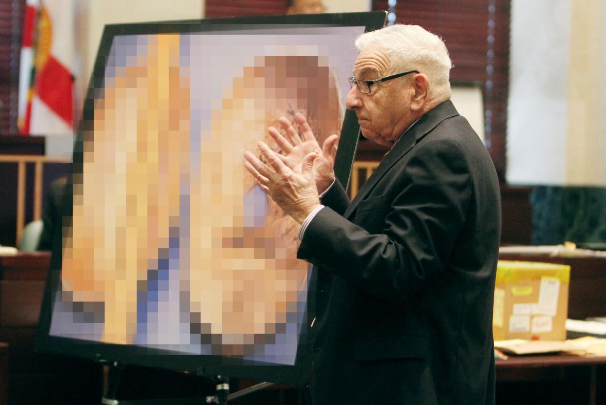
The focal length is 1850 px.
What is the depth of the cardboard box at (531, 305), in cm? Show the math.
Opposite edges: (531, 261), (531, 339)
Real size ≈ 19.0 cm
Size in pixels = 339 − 261 = 78 px
Depth = focal length × real size / size in pixels = 1850 × 19.0 / 78 = 450.6 cm
